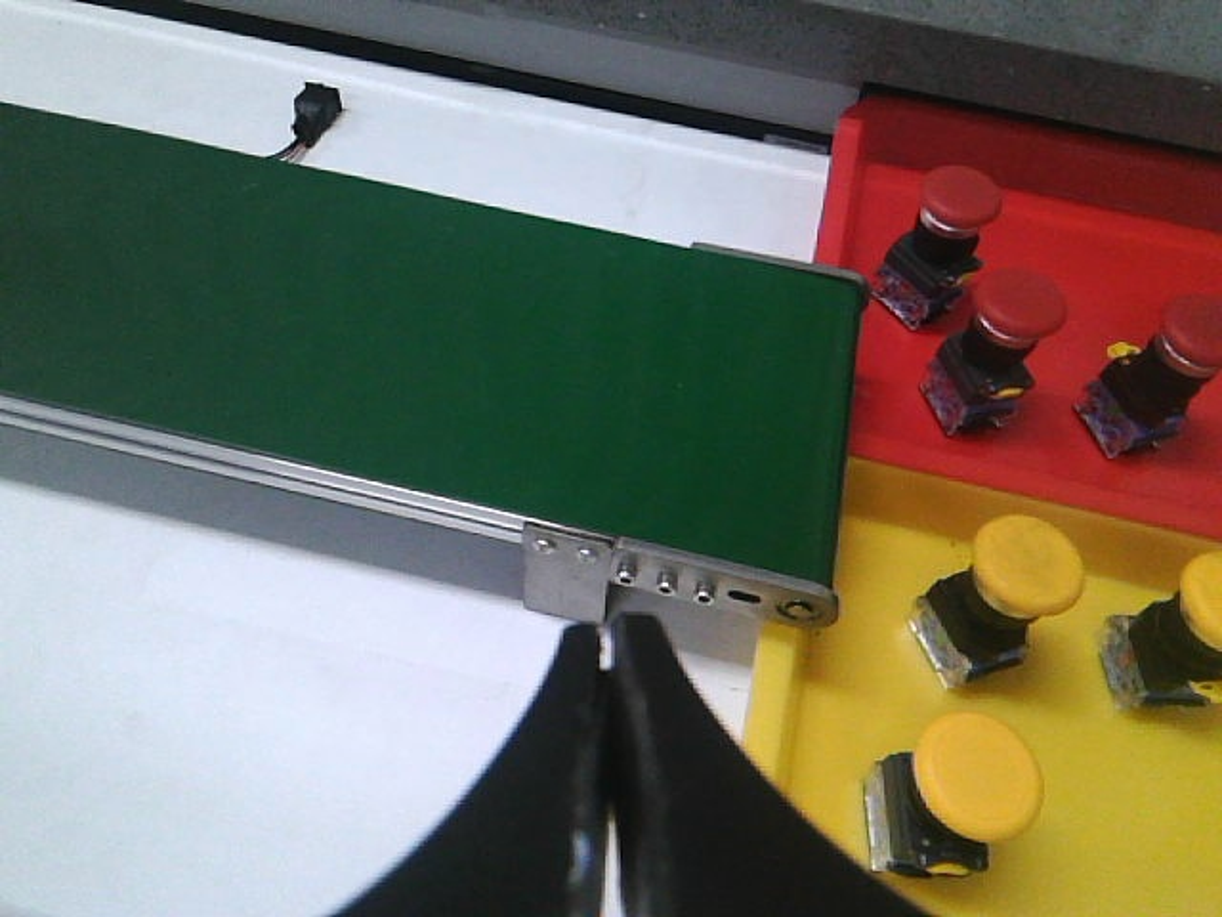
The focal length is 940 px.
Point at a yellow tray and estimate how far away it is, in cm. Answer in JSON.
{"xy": [1127, 835], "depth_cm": 34.5}
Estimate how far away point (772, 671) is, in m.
0.347
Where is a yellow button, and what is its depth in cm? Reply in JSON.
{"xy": [978, 772], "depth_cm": 28.2}
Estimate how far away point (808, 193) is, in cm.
53.8
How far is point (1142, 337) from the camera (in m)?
0.488
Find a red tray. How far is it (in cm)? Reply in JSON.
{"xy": [1117, 218], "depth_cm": 53.6}
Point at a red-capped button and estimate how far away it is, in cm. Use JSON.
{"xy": [961, 195], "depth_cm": 42.8}
